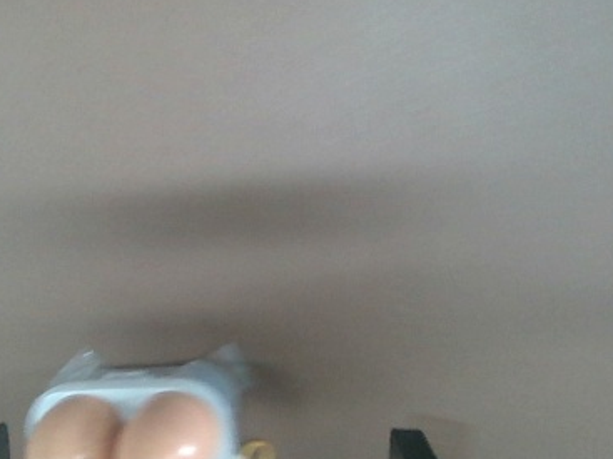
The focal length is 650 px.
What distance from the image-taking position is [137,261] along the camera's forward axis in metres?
0.329

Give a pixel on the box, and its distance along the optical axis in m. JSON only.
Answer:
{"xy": [64, 386], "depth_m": 0.311}

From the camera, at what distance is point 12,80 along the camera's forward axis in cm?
31.9

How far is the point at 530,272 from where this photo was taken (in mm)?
320

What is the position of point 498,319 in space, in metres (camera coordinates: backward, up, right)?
(-0.325, -0.044, 0.092)

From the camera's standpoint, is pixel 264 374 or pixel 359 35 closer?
pixel 359 35

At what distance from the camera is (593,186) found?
0.313m

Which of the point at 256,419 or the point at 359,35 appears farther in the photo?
the point at 256,419

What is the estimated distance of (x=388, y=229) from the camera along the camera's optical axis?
1.052ft

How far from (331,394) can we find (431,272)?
8.0 cm

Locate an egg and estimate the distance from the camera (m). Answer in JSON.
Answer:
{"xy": [169, 446], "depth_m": 0.287}

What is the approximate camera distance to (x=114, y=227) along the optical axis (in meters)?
0.327

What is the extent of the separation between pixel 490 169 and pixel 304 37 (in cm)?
10.8

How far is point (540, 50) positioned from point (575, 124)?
38 millimetres

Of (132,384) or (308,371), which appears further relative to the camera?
(308,371)

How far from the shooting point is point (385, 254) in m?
0.323

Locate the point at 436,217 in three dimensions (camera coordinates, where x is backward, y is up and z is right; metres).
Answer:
(-0.319, 0.006, 0.062)

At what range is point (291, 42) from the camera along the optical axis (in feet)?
1.015

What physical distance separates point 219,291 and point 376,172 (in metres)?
0.099
